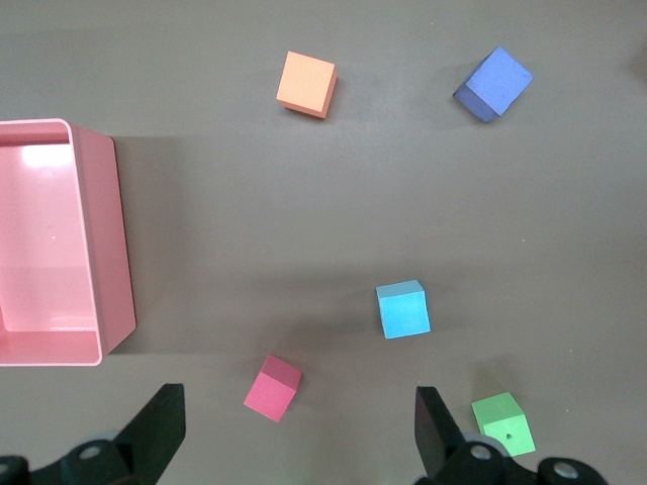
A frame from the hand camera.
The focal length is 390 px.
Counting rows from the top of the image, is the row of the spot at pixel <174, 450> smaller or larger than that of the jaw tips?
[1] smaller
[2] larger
[2]
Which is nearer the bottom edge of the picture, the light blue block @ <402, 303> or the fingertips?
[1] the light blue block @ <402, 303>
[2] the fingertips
[2]
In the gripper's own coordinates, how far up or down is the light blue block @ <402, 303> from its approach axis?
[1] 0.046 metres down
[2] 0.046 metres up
[1]
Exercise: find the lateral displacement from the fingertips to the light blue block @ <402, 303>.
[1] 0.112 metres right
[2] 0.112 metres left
[1]
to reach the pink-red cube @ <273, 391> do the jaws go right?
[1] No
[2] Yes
[1]
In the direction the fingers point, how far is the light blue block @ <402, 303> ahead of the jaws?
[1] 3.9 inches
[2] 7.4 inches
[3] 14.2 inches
[3]
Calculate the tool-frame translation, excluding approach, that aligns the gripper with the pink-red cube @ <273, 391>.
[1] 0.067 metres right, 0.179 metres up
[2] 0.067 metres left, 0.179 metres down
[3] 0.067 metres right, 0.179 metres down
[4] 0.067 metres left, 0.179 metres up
[2]
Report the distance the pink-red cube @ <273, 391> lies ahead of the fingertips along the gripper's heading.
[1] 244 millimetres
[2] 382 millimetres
[2]
